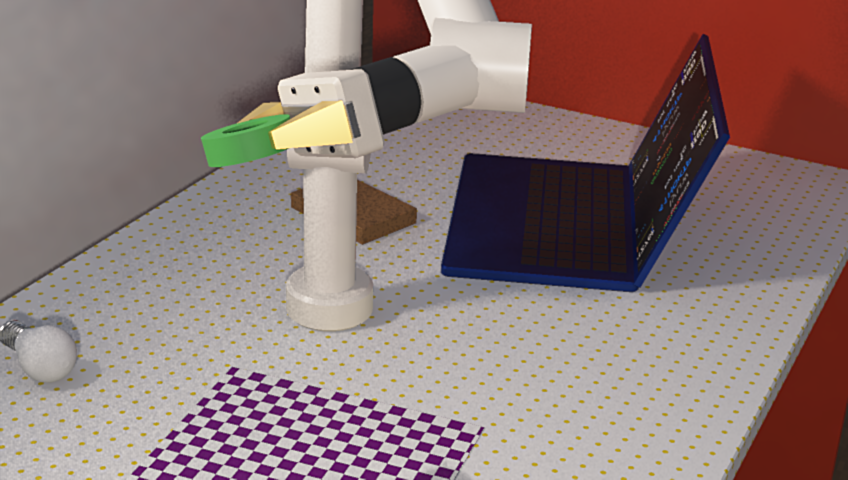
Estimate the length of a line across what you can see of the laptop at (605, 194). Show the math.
Physical size ≈ 32.6 cm
Edge pixels: (446, 276), (728, 132)
Size in the image = √((728 - 446)² + (276 - 132)²) = 317 px
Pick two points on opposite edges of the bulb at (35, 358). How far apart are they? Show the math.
Physical size ≈ 4.7 cm
Edge pixels: (32, 378), (41, 326)
Size in the image = √((41 - 32)² + (378 - 326)²) = 53 px
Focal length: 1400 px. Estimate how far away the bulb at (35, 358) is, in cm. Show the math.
Depth = focal length · physical size / size in the image = 1400 · 4.7 / 53 = 124.2 cm
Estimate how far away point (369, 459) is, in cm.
118.4
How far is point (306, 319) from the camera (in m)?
1.36
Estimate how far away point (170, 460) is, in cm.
117.3
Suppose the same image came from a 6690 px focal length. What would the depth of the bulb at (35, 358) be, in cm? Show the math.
Depth = focal length · physical size / size in the image = 6690 · 4.7 / 53 = 593.3 cm
